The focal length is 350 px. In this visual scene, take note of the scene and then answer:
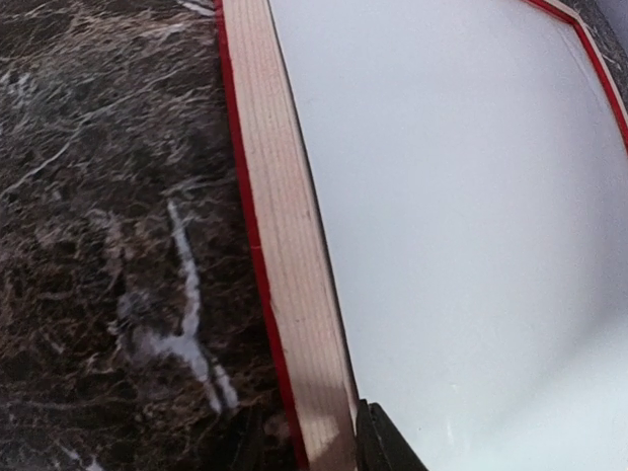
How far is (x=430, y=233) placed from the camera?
0.13 meters

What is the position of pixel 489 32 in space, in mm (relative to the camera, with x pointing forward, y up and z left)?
(172, 125, -110)

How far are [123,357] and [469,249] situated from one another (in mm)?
134

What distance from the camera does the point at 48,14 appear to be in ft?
0.32

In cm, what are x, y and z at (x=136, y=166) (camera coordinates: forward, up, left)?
(10.3, 2.3, 5.8)

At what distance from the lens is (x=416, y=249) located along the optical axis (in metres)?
0.13

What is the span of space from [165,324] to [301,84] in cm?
9.7

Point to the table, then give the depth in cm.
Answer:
(87, 245), 9.4 cm

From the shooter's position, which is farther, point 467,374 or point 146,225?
point 467,374

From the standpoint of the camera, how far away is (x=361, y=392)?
0.358 ft

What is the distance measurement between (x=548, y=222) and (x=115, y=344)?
0.20m

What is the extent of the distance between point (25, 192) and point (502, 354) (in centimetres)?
19.8

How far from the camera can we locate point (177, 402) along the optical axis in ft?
0.31

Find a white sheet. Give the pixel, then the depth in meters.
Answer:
[462, 194], 0.138 meters

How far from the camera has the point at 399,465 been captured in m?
0.06

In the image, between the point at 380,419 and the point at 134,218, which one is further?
the point at 134,218

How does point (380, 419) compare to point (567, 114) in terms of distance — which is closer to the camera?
point (380, 419)

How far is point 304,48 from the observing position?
0.13 meters

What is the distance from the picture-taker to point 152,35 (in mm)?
111
